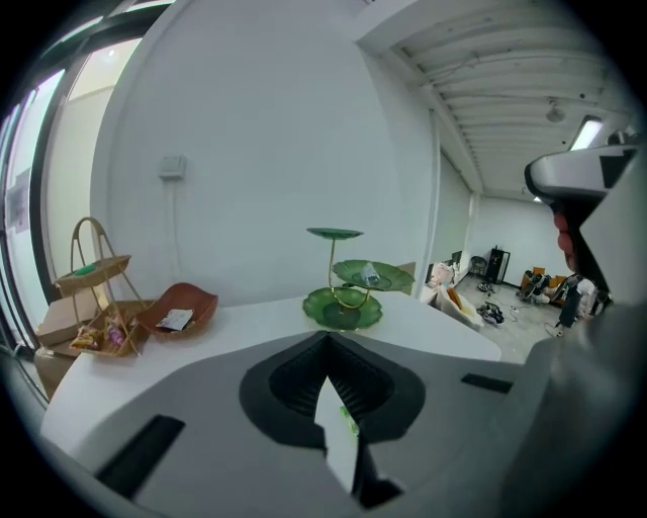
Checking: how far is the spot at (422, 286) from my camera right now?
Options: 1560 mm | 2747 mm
1560 mm
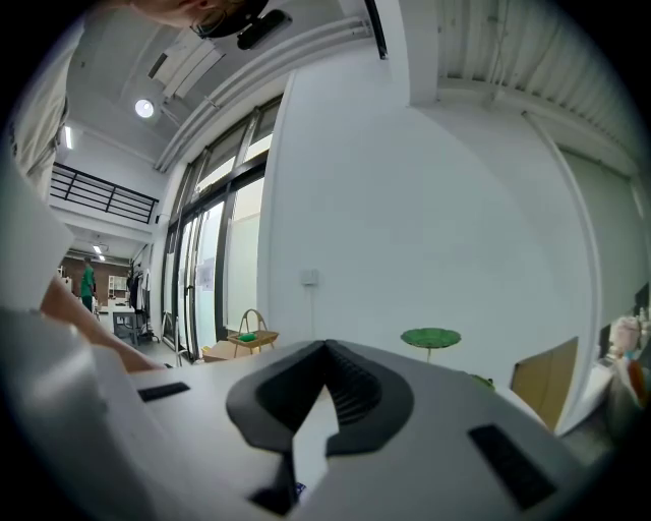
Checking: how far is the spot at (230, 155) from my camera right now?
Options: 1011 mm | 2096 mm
2096 mm
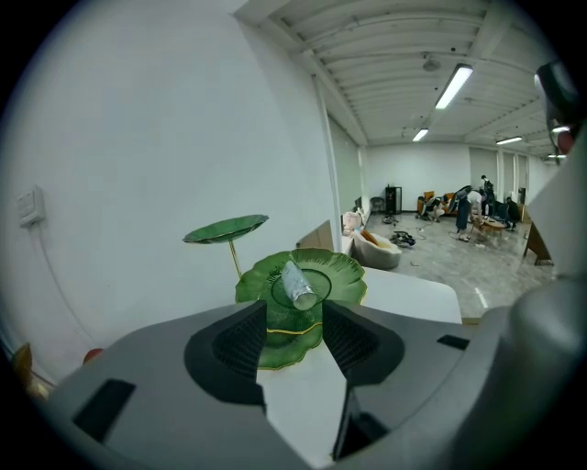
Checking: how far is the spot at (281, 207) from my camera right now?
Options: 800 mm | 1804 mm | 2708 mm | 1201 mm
800 mm
